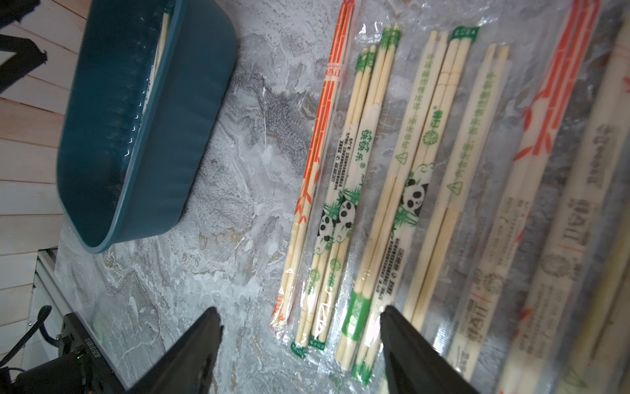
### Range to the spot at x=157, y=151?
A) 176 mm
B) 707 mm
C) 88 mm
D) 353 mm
A

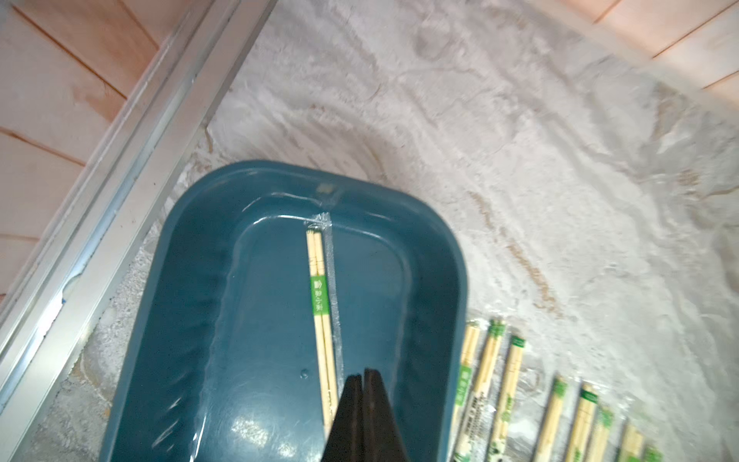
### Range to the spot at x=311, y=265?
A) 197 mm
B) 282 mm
A

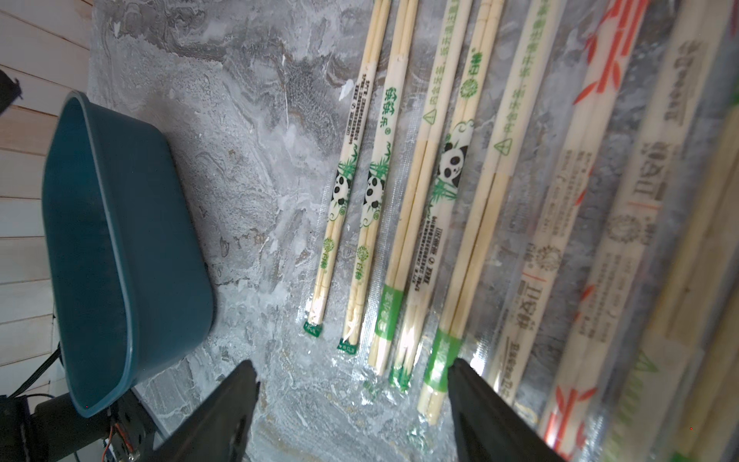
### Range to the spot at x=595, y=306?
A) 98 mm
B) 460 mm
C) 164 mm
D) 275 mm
A

